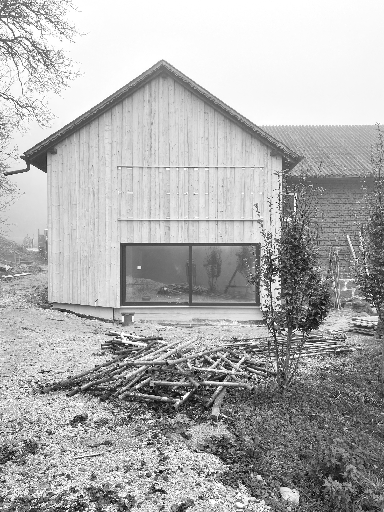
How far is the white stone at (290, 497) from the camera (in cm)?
380.1
